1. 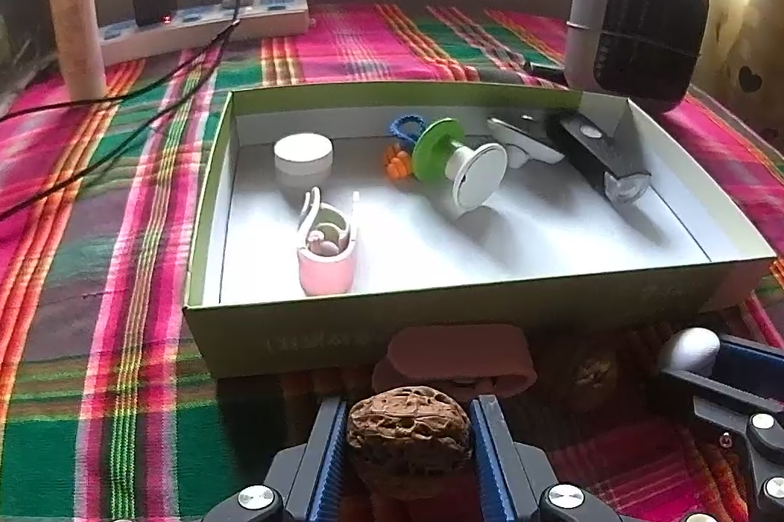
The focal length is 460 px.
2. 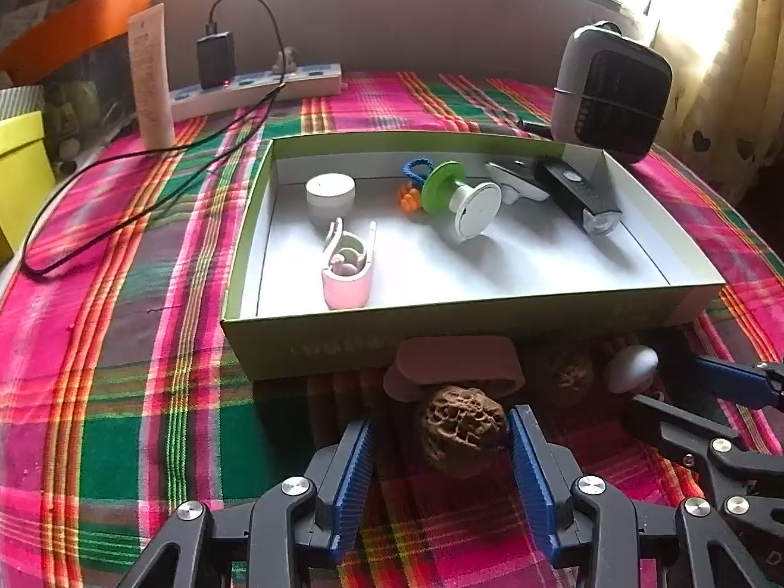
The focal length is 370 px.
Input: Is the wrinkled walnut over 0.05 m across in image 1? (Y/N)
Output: N
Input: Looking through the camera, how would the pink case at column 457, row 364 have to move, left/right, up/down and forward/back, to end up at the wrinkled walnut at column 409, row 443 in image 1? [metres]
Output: Left by 0.014 m, down by 0.013 m and back by 0.031 m
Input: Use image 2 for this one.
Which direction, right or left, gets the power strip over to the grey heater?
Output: Right
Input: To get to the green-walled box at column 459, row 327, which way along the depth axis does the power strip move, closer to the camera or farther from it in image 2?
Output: Closer
